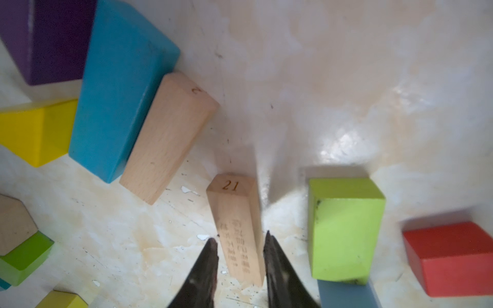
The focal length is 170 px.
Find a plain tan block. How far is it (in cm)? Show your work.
Position in the image: (183, 107)
Edges: (143, 124), (187, 152)
Size in pixels = sqrt((187 - 143)^2 + (152 - 124)^2) = 52 px
True size ≈ 2.6 cm
Distance from the camera = focal length * true size / size in pixels = 170 * 2.6 / 52 = 8.5 cm
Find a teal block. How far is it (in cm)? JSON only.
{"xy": [132, 55], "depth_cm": 7.3}
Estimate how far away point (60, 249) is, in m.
0.20
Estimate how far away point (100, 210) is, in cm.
15.2
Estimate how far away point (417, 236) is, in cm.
9.3
